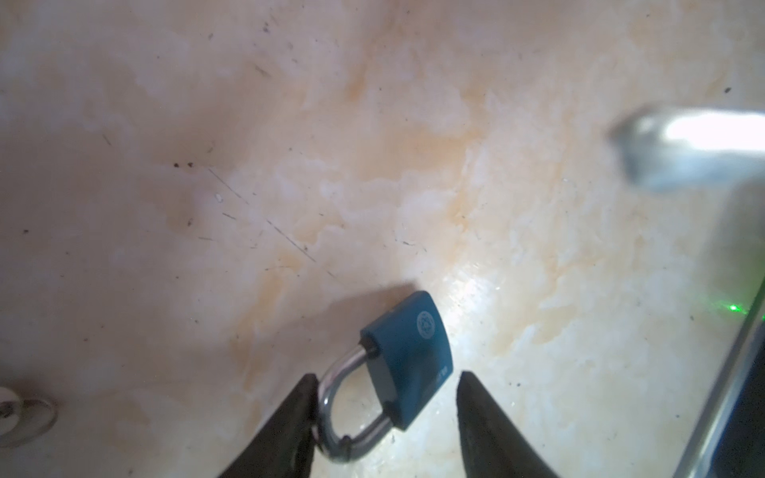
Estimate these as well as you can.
The key seen at (695, 144) — how much sideways and how much up or down to line up? Report lengths in cm. Tell me briefly. -> I'd say 17.4 cm to the right and 6.3 cm up.
